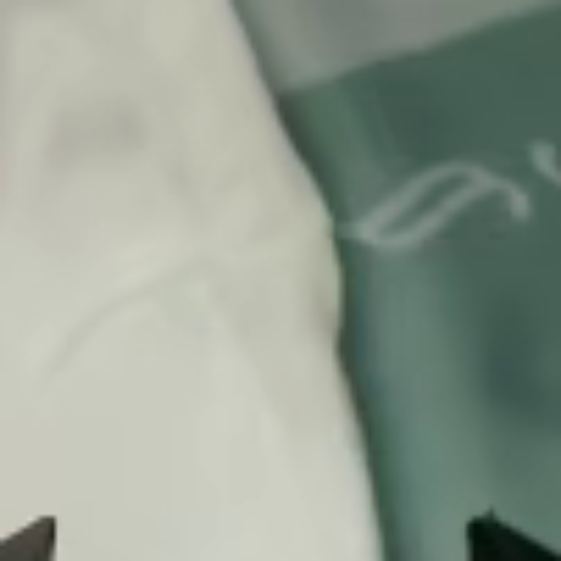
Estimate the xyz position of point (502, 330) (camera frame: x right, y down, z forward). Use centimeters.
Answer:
(3.3, 0.7, 18.7)

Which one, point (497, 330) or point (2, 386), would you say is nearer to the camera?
point (497, 330)

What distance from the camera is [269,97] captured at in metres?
0.193

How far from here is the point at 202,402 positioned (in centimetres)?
22.8

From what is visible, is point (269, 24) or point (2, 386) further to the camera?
point (2, 386)

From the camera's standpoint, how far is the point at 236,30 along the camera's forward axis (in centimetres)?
19.2

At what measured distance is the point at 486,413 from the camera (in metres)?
0.194

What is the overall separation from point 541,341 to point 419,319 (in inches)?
0.77

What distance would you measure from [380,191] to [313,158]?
1.2 cm

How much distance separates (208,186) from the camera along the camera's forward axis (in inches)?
8.15

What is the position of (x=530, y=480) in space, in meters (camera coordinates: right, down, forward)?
(0.038, 0.031, 0.195)

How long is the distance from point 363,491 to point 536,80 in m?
0.079

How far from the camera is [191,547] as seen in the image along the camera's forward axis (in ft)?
0.803

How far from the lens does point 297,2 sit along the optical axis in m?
0.184

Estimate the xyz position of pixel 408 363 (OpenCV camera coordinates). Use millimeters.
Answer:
(20, 13, 199)

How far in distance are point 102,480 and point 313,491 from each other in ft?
0.170

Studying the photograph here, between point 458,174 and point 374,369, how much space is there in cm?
3.8

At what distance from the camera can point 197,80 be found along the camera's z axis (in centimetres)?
20.0

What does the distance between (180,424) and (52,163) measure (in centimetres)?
5.3

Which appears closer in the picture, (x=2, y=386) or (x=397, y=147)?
(x=397, y=147)

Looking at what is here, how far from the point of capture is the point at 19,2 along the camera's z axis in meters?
0.214
